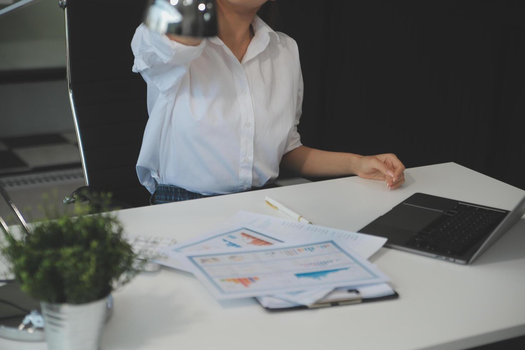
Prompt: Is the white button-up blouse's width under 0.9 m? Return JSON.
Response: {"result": true}

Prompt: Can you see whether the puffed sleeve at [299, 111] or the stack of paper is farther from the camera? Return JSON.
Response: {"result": "puffed sleeve"}

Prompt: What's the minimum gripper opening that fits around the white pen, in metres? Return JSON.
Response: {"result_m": 0.01}

